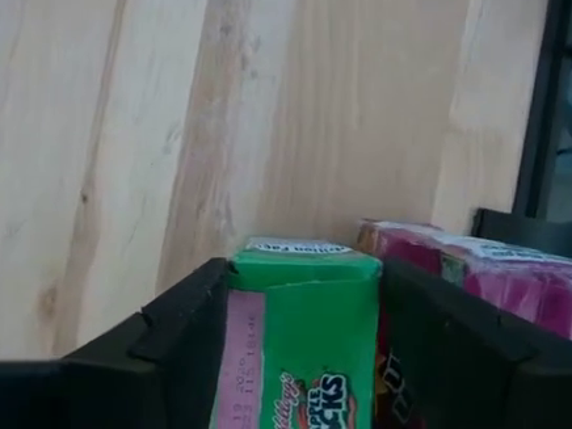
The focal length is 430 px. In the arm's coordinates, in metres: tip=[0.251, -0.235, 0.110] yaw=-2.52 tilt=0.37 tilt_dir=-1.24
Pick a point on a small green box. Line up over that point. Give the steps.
Small green box: pixel (302, 324)
Where the gripper would land: (302, 271)
Gap right in the image ≈ -0.002 m
Gap up in the image ≈ -0.012 m
Image right, in the arm's axes = (cos(yaw), sin(yaw)) = (cos(-2.52), sin(-2.52)) = (-0.813, -0.582)
Image up, in the arm's axes = (-sin(yaw), cos(yaw)) = (0.582, -0.813)
Move = gap right × image right + gap up × image up = -0.002 × (-0.813, -0.582) + (-0.012) × (0.582, -0.813) = (-0.005, 0.011) m
Target = tip + move = (0.251, -0.235) + (-0.005, 0.011) = (0.246, -0.224) m
Length of the move = √((-0.005)² + 0.011²) = 0.012 m
Lined up to begin with (within 0.02 m)? 0.012 < 0.02, so yes
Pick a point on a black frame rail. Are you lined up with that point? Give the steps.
Black frame rail: pixel (542, 81)
Where the gripper would land: (302, 271)
Gap right in the image ≈ 0.159 m
Gap up in the image ≈ 0.084 m
Image right, in the arm's axes = (cos(yaw), sin(yaw)) = (cos(-2.52), sin(-2.52)) = (-0.813, -0.582)
Image up, in the arm's axes = (-sin(yaw), cos(yaw)) = (0.582, -0.813)
Move = gap right × image right + gap up × image up = 0.159 × (-0.813, -0.582) + 0.084 × (0.582, -0.813) = (-0.080, -0.161) m
Target = tip + move = (0.251, -0.235) + (-0.080, -0.161) = (0.171, -0.396) m
Length of the move = √((-0.080)² + (-0.161)²) = 0.180 m
Lined up (within 0.02 m)? 0.180 ≥ 0.02, so no
